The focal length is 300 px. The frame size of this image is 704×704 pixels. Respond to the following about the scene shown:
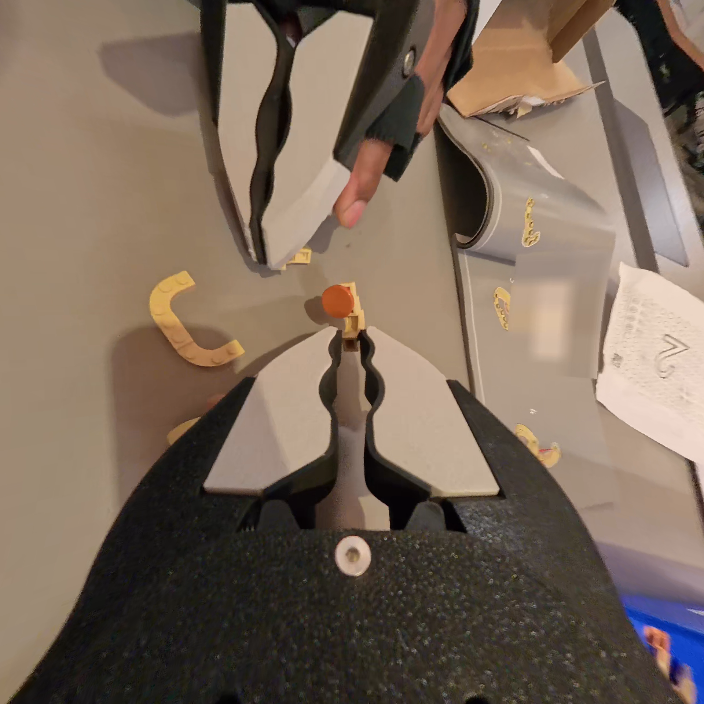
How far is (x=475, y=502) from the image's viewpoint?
0.06m

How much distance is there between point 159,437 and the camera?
0.408 feet

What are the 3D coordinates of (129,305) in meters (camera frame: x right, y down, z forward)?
(-0.099, -0.020, 0.132)

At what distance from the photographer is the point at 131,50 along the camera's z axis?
0.16 meters

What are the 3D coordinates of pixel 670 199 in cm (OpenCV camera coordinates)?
(44.9, -21.4, 41.6)

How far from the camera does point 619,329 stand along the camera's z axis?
262 mm

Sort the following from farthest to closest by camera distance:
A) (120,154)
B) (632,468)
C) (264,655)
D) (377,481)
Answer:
1. (632,468)
2. (120,154)
3. (377,481)
4. (264,655)

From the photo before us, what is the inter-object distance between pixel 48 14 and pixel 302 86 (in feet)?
0.51

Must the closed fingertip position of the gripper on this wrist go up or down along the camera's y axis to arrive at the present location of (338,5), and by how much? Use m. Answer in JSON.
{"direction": "up", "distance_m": 0.108}

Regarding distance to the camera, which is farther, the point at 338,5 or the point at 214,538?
the point at 338,5

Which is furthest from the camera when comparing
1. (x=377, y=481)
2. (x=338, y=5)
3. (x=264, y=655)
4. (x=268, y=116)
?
(x=268, y=116)

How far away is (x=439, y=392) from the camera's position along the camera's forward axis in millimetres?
91

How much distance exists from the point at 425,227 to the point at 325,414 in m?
0.18

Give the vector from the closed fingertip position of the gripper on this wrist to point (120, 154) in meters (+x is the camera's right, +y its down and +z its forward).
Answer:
(-0.114, -0.088, 0.001)

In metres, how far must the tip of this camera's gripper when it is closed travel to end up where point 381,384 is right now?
0.06

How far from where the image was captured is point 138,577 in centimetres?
5.0

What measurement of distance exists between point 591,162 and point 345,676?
0.49 metres

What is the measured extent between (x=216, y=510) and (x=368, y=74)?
135 mm

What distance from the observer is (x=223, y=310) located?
0.483 ft

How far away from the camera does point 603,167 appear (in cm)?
35.5

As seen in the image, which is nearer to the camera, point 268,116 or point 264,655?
point 264,655

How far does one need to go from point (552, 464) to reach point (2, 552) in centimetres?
27.7

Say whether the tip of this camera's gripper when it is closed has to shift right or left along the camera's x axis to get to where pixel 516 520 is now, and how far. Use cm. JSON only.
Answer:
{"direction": "right", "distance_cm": 3.3}

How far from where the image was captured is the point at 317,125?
0.11 meters

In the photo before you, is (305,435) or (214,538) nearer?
(214,538)

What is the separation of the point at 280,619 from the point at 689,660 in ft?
1.11

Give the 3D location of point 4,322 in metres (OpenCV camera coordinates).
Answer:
(-0.134, -0.011, 0.114)
